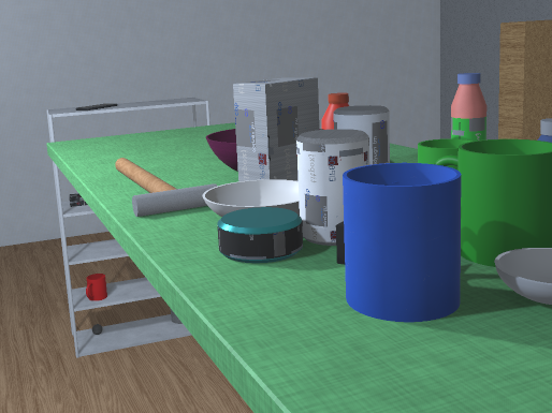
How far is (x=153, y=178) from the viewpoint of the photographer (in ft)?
3.01

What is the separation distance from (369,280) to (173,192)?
39.3cm

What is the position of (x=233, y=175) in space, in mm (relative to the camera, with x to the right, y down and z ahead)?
(-67, -49, 1039)

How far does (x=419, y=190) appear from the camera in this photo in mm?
470

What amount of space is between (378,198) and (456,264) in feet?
0.27

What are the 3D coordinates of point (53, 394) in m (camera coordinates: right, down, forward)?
(-0.717, 0.604, 2.109)

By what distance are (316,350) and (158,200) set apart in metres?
0.41

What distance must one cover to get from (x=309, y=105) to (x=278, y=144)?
0.253ft

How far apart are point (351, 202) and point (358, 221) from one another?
0.01 metres

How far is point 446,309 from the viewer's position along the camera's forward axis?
501 millimetres

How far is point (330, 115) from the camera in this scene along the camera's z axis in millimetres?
958

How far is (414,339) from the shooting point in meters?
0.47

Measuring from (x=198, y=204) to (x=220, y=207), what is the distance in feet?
0.40

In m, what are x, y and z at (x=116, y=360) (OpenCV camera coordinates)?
(-0.561, 0.544, 2.315)

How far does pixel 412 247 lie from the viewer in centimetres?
48.0

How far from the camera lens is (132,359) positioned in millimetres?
2319

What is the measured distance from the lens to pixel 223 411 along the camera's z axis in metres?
1.99

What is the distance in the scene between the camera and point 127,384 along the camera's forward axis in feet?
7.07
